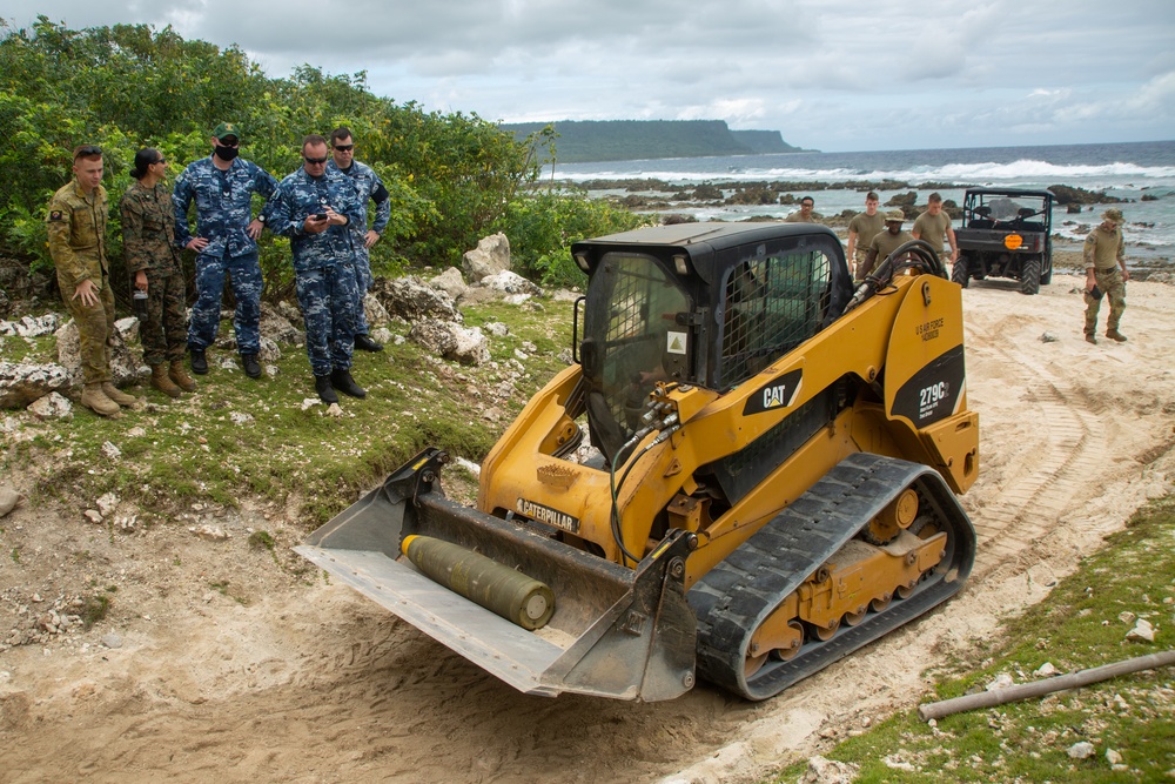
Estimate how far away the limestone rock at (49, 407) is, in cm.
597.7
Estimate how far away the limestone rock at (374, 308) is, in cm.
862.5
